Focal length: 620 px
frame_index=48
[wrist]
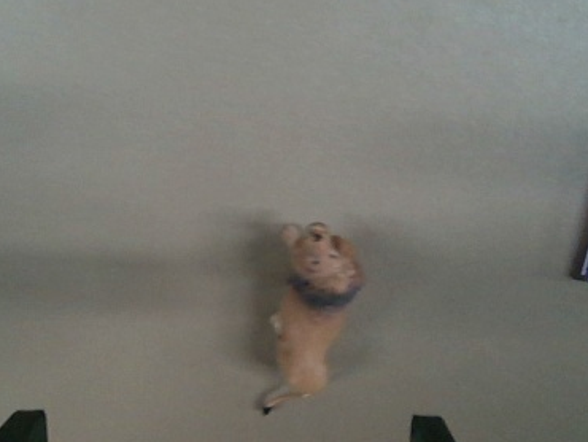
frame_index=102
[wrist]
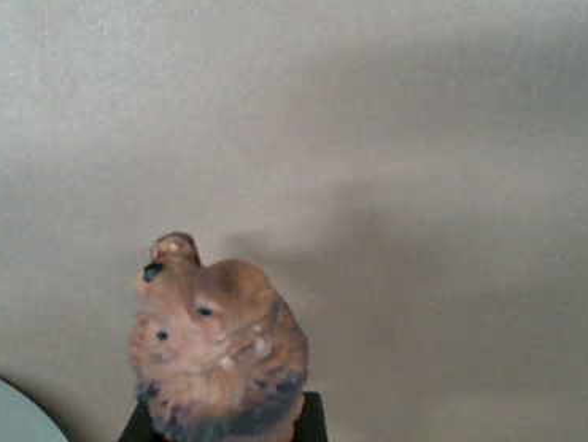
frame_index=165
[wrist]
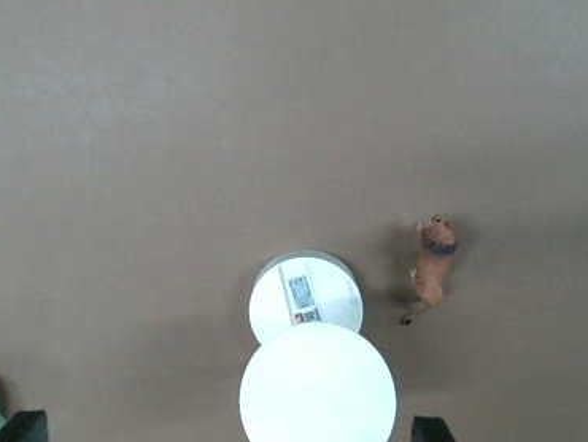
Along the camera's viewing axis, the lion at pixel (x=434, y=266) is 23.8 in out.
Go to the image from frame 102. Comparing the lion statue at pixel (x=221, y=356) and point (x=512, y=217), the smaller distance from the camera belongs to the lion statue at pixel (x=221, y=356).
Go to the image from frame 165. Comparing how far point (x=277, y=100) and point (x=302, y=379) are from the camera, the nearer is point (x=302, y=379).
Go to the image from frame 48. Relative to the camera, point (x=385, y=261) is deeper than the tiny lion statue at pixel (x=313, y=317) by 2.2 in.
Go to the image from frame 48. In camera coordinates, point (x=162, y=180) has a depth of 12.5 in.
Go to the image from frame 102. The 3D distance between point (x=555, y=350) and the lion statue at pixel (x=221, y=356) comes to 5.5 in.
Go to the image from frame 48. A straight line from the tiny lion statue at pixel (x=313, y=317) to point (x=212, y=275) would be 3.0 in long.
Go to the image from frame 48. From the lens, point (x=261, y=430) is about 14.3 in away.
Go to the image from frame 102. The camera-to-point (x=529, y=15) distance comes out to 6.9 in.
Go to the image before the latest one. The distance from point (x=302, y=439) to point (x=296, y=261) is 2.8 in.
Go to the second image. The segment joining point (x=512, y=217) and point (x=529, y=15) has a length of 2.3 in.
